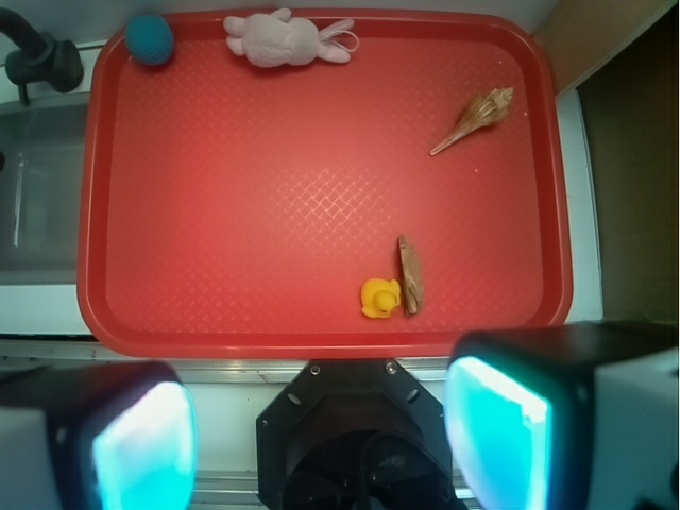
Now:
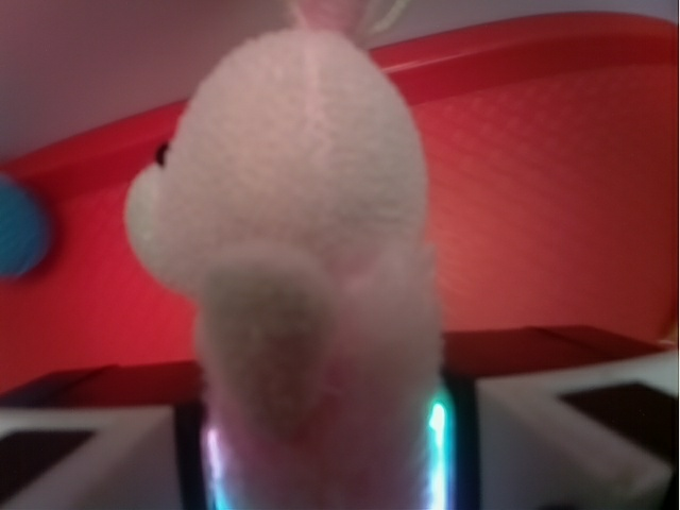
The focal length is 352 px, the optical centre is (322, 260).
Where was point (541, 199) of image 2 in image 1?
[398, 88]
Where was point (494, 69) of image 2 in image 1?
[393, 29]
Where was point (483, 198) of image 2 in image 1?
[374, 81]
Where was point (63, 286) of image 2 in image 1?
[176, 73]
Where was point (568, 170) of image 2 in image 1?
[415, 79]
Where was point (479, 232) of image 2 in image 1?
[368, 94]
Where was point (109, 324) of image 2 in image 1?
[196, 94]
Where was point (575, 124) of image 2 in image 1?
[424, 62]
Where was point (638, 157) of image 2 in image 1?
[450, 82]
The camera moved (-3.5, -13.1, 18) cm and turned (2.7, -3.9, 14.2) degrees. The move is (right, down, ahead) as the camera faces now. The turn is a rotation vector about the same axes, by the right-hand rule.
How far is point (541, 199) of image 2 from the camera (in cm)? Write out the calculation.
In image 1: (398, 88)
Lens distortion: small
With the camera's turn undone = (398, 88) rotated by (-2.7, 3.9, -14.2) degrees = (379, 90)
Shift in x = 379 - 541 = -162 px
Pixels from centre = 379 - 322 = 57 px
Depth = (focal length * move right - pixels from centre * move ahead) / shift = (352 * (-3.5) - 57 * 18) / (-162) = (-1232 - 1026) / (-162) = -2258 / (-162) = 13.9 cm
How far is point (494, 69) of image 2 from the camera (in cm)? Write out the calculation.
In image 1: (393, 29)
Lens distortion: too large to triangulate
Depth: about 13.5 cm
